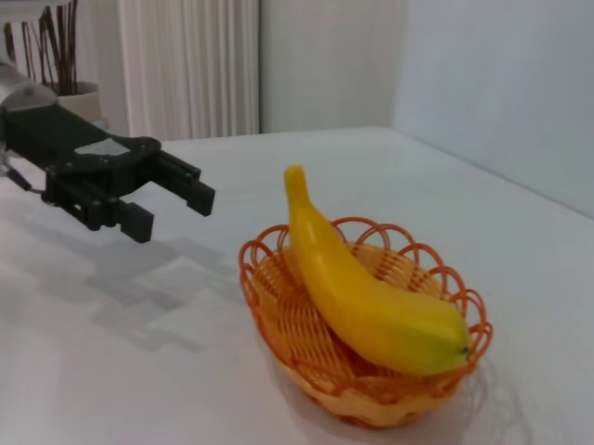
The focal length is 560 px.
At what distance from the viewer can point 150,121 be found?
5.753 feet

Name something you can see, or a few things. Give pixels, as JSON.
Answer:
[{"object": "basket", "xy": [279, 315]}]

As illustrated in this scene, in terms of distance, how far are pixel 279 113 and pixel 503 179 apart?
1134 mm

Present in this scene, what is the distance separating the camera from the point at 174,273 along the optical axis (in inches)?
16.76

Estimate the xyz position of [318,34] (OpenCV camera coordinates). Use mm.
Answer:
(39, -464, 1385)

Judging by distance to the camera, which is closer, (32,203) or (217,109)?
(32,203)

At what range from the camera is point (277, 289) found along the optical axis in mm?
358

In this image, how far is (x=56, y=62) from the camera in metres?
2.220

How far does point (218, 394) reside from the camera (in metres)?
0.308

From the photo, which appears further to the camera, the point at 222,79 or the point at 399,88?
the point at 222,79

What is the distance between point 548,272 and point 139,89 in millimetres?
1502

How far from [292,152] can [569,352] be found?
44.6 centimetres

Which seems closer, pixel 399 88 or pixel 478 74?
pixel 478 74

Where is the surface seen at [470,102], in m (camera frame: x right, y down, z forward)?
(0.208, -0.152, 0.706)

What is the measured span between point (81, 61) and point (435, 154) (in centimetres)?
201.9

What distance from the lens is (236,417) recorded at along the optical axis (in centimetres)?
29.2

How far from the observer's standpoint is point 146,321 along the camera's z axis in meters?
0.368

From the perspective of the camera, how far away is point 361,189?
0.606m
